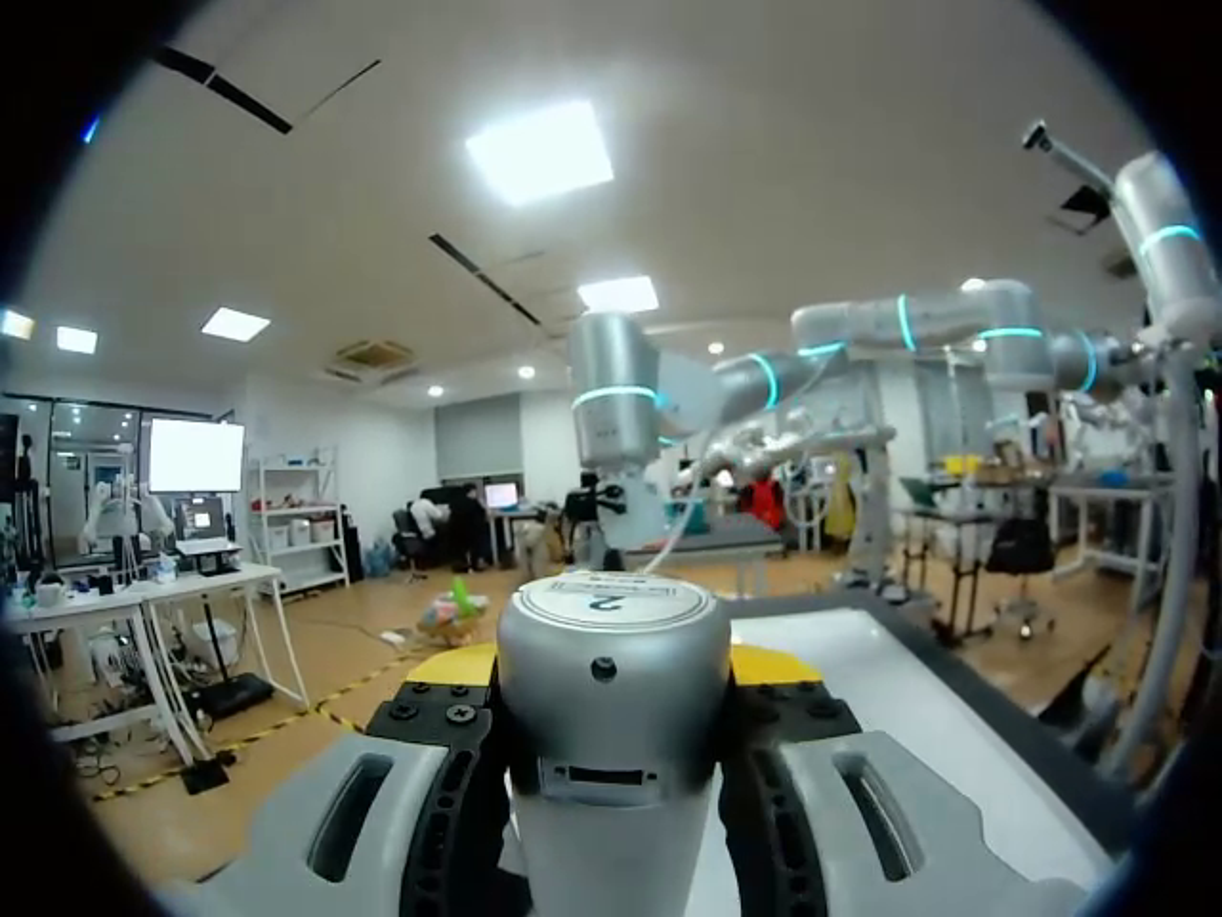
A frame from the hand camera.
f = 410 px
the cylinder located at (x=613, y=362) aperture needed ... 0.093 m
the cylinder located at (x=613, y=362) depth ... 0.451 m
